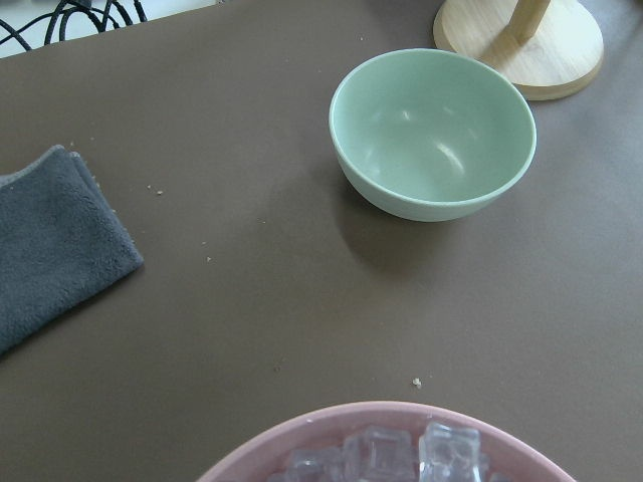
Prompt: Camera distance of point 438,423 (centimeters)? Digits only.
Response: 18.0

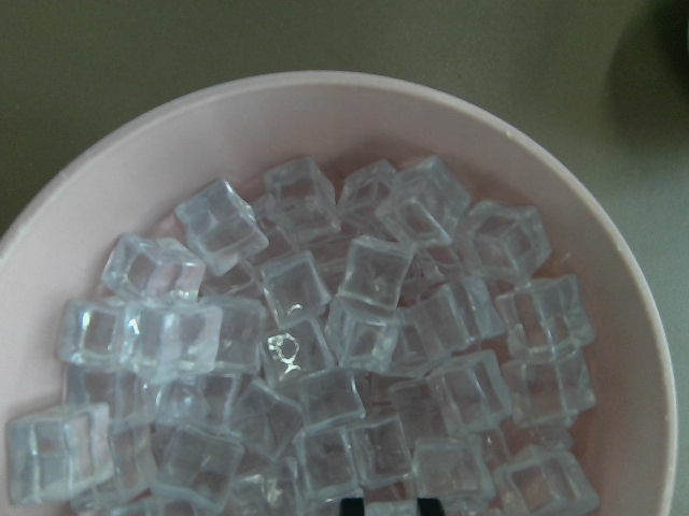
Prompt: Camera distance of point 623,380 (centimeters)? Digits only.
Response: 15.9

